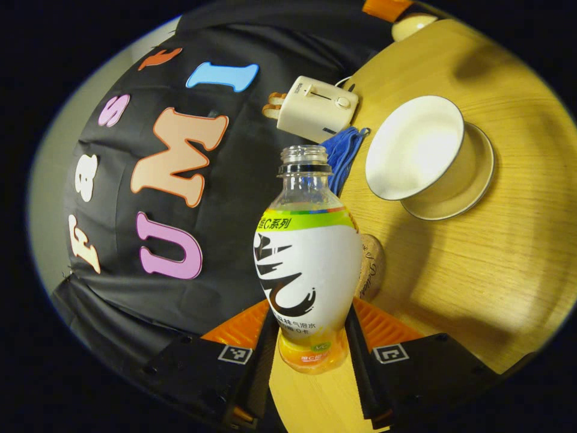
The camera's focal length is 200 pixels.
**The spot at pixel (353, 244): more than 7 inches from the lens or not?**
no

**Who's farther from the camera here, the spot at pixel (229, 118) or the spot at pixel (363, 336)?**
spot at pixel (229, 118)

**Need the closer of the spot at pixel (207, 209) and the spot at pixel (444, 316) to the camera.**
spot at pixel (444, 316)

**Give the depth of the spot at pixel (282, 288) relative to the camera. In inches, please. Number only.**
3.2

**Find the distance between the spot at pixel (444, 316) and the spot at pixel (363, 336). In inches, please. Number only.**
2.3

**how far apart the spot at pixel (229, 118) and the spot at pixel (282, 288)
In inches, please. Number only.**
27.2

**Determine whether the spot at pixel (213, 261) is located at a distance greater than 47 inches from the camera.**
no

